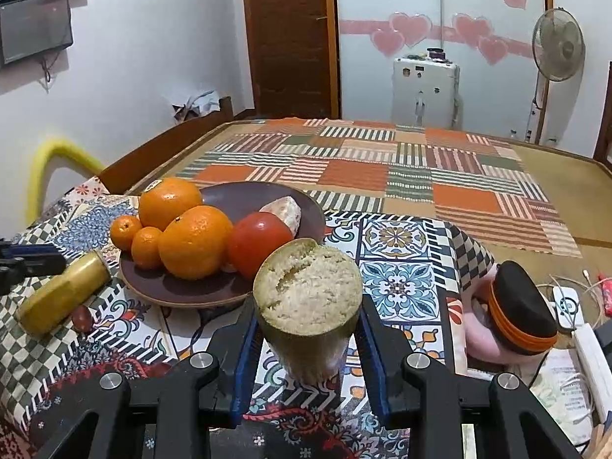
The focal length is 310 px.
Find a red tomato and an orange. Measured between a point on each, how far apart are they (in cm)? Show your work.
Red tomato: at (261, 232), depth ~ 20.1 cm
Orange: at (192, 248), depth ~ 20.9 cm
Gap across the image ~ 5.3 cm
Depth gap = 20.9 - 20.1 = 0.8 cm
Total distance = sqrt(gap across the image**2 + depth gap**2) = sqrt(5.3**2 + 0.8**2) = 5.4 cm
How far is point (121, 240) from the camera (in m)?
0.240
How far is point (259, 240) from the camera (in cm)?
20.0
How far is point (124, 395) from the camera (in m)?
0.060
